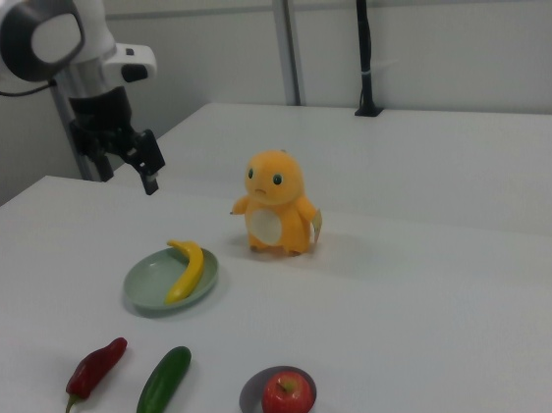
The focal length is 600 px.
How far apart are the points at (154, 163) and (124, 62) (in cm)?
14.7
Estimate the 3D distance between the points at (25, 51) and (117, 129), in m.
0.196
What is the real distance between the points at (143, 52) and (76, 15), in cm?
11.7
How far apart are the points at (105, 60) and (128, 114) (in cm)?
8.8
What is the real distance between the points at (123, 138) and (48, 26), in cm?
20.1
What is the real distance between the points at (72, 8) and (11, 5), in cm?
7.0
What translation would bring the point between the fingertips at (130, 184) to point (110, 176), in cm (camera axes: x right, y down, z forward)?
-3.6, -1.6, 2.0
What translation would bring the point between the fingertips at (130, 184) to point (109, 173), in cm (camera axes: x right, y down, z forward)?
-3.6, -2.0, 1.7
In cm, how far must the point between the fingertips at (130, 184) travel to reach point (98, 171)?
5.2
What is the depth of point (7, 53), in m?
0.635
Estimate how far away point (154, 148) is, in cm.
83.3
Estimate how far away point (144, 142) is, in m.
0.817
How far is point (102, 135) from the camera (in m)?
0.846
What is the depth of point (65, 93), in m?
0.774
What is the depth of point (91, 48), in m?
0.736
